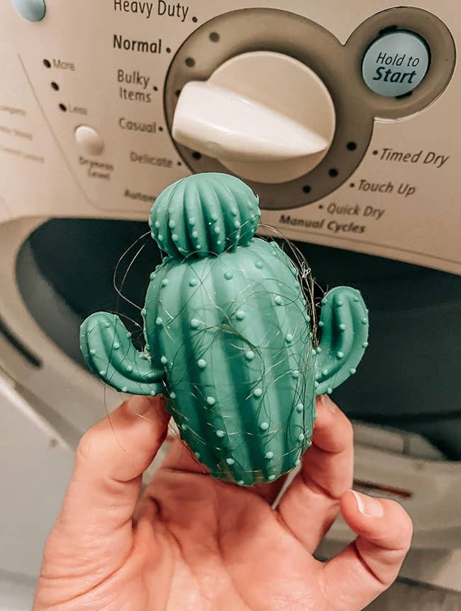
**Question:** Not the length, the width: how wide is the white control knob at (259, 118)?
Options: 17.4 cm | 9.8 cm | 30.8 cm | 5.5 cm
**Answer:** 5.5 cm

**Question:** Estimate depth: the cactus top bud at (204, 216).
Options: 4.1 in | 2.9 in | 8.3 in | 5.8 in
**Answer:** 8.3 in

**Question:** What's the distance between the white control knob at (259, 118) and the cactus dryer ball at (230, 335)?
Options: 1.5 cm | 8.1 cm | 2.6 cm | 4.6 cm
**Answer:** 8.1 cm

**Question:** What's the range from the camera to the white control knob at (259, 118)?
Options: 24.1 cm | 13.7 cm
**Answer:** 24.1 cm

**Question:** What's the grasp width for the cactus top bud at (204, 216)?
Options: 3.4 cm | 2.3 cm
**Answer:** 3.4 cm

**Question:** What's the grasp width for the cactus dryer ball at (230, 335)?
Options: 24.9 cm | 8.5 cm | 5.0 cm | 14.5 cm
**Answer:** 8.5 cm

